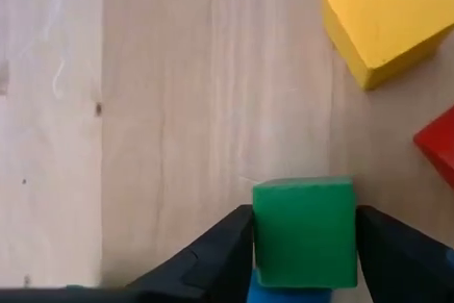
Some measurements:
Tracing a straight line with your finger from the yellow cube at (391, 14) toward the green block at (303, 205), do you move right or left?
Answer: Left.
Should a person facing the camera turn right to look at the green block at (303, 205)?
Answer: No.
